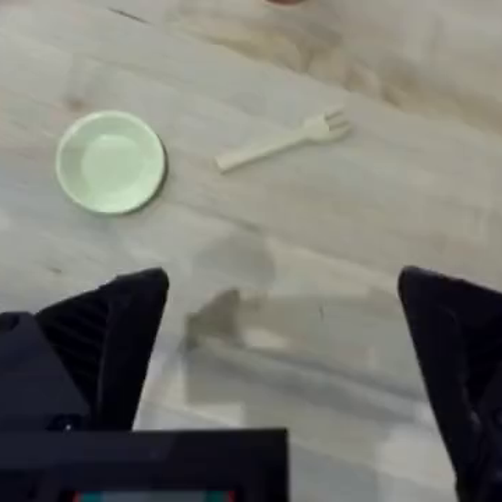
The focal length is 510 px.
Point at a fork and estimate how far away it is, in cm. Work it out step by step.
Position in the image: (283, 142)
Opposite edges: (219, 171), (346, 118)
Size in the image = √((346 - 219)² + (171 - 118)²) = 138 px
Real size ≈ 11.2 cm
Depth = focal length · real size / size in the image = 510 · 11.2 / 138 = 41.4 cm
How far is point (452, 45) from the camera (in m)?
0.431
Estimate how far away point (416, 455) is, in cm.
38.6
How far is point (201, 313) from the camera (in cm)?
38.7
